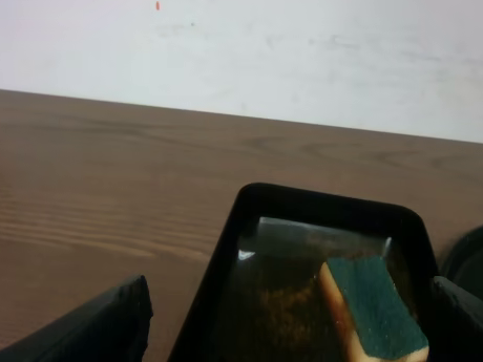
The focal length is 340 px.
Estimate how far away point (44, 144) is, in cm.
45.1
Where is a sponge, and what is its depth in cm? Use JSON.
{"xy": [381, 335], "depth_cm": 23.7}
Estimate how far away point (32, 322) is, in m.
0.246
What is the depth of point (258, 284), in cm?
29.6
